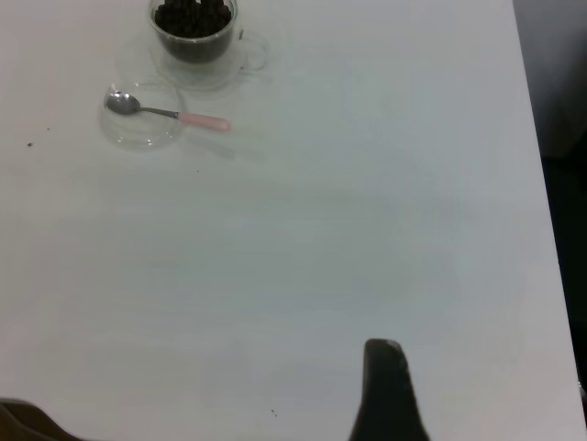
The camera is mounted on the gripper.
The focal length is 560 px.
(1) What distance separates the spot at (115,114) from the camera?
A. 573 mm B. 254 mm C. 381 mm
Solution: A
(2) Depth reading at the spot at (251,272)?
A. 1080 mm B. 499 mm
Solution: B
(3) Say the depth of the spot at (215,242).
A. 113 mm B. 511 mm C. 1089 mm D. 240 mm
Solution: B
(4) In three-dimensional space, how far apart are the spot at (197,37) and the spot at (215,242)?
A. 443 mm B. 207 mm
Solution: B
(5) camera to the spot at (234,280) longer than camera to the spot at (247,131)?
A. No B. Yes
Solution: A
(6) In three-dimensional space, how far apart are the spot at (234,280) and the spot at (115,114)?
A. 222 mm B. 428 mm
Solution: A
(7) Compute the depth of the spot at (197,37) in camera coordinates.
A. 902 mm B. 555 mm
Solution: B
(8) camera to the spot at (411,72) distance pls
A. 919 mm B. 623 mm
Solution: B
